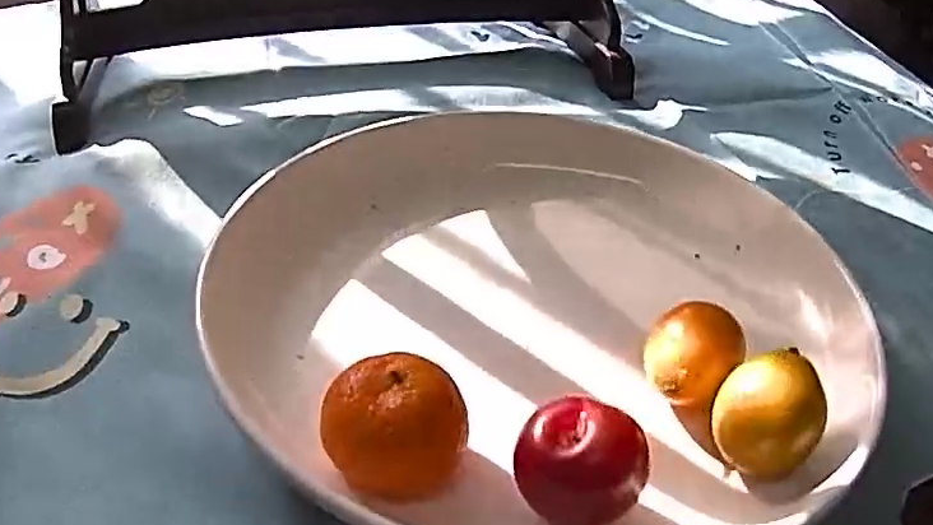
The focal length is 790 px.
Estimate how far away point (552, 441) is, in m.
0.214
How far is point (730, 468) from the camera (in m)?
0.252
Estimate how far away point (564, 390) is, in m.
0.278
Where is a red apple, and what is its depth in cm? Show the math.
Location: (581, 460)
Opposite edges: (532, 414), (627, 510)
Apparent span = √((627 − 532)² + (510 − 414)²) = 135 px
True span ≈ 3.8 cm
Distance = focal length × true span ÷ apparent span = 790 × 3.8 ÷ 135 = 22.2 cm
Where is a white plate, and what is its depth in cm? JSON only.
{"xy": [528, 199], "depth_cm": 36.5}
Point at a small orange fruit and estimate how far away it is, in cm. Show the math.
Location: (694, 352)
Opposite edges: (660, 393), (723, 308)
Apparent span = √((723 − 660)² + (393 − 308)²) = 106 px
True span ≈ 3.7 cm
Distance = focal length × true span ÷ apparent span = 790 × 3.7 ÷ 106 = 27.6 cm
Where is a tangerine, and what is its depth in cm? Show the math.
Location: (390, 424)
Opposite edges: (319, 428), (468, 428)
Apparent span = 468 − 319 = 149 px
True span ≈ 4.3 cm
Distance = focal length × true span ÷ apparent span = 790 × 4.3 ÷ 149 = 22.8 cm
